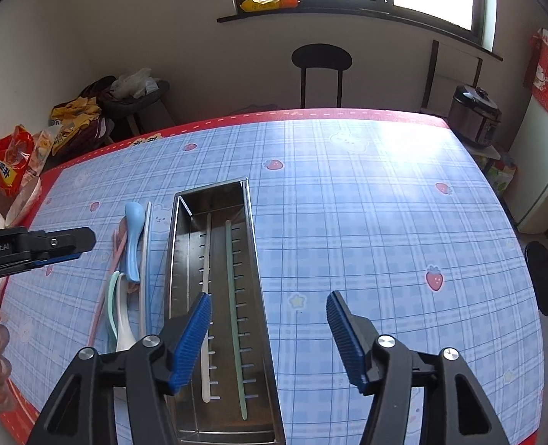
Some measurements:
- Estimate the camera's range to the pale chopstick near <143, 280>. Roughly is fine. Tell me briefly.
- The pale chopstick near <143, 280> sits 10 inches from the camera.
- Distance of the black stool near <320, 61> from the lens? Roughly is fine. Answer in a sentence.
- The distance from the camera to the black stool near <320, 61> is 31 inches.
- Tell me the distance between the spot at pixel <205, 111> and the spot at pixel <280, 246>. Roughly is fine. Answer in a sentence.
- As the crow flies, the spot at pixel <205, 111> to the spot at pixel <280, 246> is 45 inches.
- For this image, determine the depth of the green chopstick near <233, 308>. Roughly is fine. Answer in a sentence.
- The estimated depth of the green chopstick near <233, 308> from the camera is 9 inches.
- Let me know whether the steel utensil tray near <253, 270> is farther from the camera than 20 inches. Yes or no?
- No.
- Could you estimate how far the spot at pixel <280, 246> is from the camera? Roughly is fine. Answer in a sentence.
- The spot at pixel <280, 246> has a depth from the camera of 11 inches.
